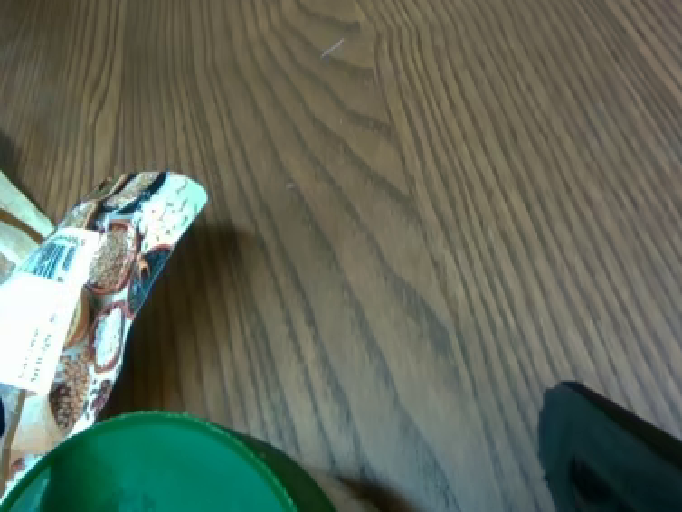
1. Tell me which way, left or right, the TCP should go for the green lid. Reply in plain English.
In this image, the green lid sits on the gripper's left.
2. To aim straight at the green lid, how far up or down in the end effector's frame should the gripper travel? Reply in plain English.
To line the gripper up with the green lid in its own frame, it must move 9 mm down.
